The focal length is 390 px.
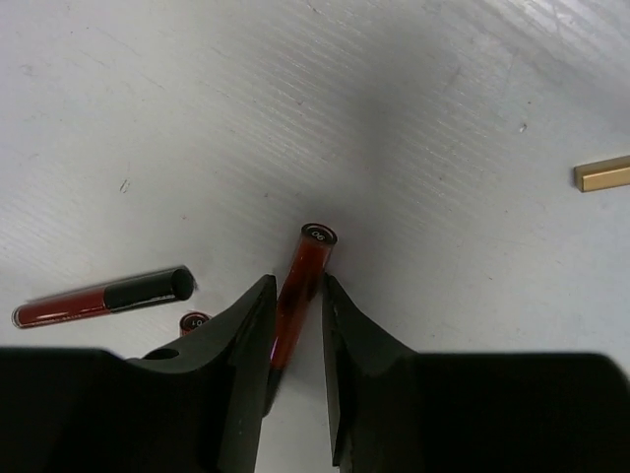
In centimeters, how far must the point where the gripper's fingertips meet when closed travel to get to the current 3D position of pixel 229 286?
3.0

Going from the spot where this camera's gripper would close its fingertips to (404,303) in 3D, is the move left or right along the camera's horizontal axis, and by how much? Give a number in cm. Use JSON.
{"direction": "right", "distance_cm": 3.9}

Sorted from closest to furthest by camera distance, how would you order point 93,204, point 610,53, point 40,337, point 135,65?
point 610,53 < point 135,65 < point 93,204 < point 40,337

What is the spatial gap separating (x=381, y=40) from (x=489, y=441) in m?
0.101

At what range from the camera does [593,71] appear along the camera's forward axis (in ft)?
0.315

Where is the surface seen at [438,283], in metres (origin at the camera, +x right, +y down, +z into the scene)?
(0.044, 0.014, 0.136)

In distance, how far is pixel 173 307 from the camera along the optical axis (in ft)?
0.567

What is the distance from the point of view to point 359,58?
0.107 metres

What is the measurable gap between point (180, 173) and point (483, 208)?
0.103m

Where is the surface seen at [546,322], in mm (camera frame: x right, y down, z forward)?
(81, 28, 134)

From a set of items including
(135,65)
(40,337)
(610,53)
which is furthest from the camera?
(40,337)

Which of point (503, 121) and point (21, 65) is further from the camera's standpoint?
point (21, 65)

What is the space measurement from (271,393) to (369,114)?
0.127 m

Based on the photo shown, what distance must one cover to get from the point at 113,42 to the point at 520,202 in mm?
135

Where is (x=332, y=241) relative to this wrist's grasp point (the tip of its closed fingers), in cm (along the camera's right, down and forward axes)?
(1.2, -1.7, -1.5)

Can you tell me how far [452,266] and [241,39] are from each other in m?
0.098

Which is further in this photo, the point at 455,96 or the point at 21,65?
the point at 21,65

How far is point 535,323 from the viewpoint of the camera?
0.135 meters

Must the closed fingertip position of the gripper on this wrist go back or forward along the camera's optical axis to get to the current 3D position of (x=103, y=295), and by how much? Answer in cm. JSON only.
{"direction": "forward", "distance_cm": 1.9}

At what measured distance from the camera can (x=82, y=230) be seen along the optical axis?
0.162 meters

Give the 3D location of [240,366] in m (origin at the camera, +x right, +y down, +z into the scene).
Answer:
(-0.016, 0.027, 0.085)

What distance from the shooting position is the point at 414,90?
107 millimetres

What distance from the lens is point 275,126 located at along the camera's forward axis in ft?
0.399

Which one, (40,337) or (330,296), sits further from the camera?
(40,337)

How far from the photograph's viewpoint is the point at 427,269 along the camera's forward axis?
134 mm

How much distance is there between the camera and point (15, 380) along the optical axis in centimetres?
3.2

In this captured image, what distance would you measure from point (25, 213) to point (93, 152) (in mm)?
53
